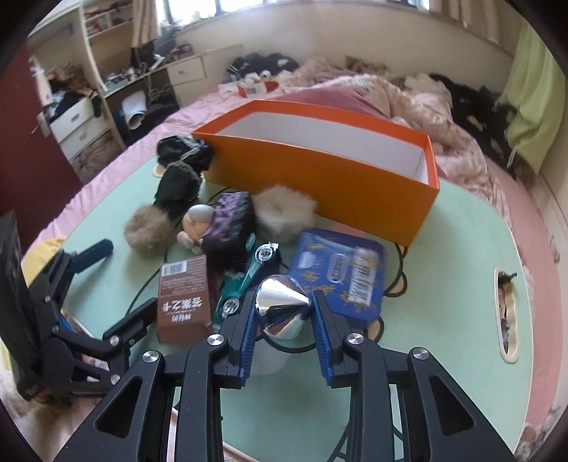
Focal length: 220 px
Question: If you stretched a string from the point at (156, 281) straight to the point at (136, 112), how long would it be, in mm? A rough figure will do.
Answer: 1751 millimetres

Question: Tell me which of the point at (136, 112) and the point at (289, 234) is more distant from the lens.
Answer: The point at (136, 112)

Question: distance from camera to the point at (444, 137), in mm? A rough figure will do.
Answer: 465 millimetres

Question: Check whether the distance from the camera to the point at (156, 281) exceeds 200 millimetres.
Answer: No

Question: Need depth of the point at (217, 179) from the camera. Report lengths in mm. A rough figure will do.
Answer: 230 millimetres

Question: Compute the norm of the vector from the point at (226, 306) to the point at (217, 179). Report lengths in mm. A rough figure will do.
Answer: 162 millimetres

Question: Estimate the true distance between the point at (444, 137) and the point at (146, 102). Report lengths in mm. A rough figure will do.
Answer: 2007 millimetres

